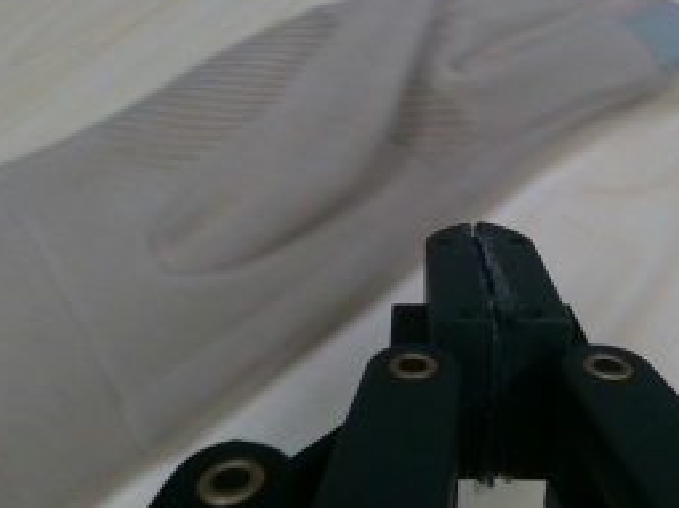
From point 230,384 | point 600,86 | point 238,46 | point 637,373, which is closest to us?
point 637,373

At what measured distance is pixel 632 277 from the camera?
139 mm

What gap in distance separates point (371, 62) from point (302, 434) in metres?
0.113

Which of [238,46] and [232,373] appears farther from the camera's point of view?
[238,46]

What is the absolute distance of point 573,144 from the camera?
0.159 metres

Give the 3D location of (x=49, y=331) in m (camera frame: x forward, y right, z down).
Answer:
(0.159, -0.073, 0.019)

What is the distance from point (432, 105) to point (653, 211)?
0.070 meters

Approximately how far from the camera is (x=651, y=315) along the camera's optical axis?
13.5cm

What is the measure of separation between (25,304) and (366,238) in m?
0.090

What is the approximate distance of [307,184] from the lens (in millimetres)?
165

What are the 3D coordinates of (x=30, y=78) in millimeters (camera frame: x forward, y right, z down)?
(199, -98, -57)

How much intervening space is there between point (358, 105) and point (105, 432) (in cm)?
10.9

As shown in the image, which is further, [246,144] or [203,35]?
[203,35]

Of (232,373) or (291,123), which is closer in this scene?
(232,373)

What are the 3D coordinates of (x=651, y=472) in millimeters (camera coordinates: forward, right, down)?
(51, 29, 21)

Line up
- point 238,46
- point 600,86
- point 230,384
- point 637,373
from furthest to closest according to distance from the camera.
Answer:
point 238,46
point 600,86
point 230,384
point 637,373

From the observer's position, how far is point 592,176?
15.3 centimetres

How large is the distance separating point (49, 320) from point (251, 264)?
0.053 meters

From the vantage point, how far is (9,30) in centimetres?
21.1

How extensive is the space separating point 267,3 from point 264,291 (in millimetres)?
106

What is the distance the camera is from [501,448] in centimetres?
7.7

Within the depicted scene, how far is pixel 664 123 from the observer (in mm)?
157

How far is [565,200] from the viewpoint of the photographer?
152mm
